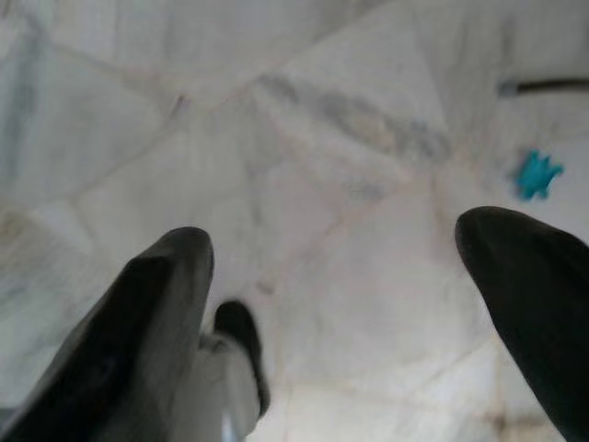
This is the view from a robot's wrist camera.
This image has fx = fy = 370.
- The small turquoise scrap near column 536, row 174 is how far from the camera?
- 0.659 m.
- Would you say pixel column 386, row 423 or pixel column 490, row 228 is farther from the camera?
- Farther: pixel column 386, row 423
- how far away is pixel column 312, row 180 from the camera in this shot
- Maybe 0.672 m.
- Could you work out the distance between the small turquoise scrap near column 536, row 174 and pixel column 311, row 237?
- I get 0.419 m.
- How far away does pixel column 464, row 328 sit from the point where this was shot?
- It's 0.649 m away.
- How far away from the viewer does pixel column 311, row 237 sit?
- Maybe 0.661 m.
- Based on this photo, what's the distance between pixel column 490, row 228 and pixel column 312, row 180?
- That's roughly 0.587 m.
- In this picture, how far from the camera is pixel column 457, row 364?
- The camera is 0.643 m from pixel column 457, row 364.
